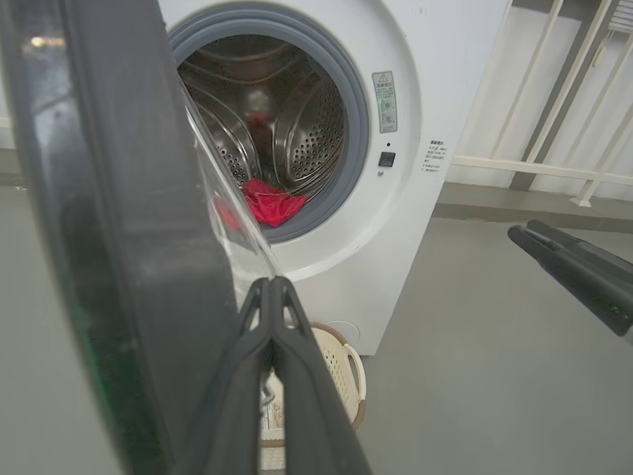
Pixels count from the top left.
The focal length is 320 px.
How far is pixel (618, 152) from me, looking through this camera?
153.3 cm

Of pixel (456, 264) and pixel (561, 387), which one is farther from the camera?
pixel (456, 264)

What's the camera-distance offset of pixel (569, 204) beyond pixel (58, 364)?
100.3 cm

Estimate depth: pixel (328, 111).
76.5 cm

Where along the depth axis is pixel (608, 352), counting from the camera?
87.8 cm

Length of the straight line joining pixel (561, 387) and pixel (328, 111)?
81.4 cm

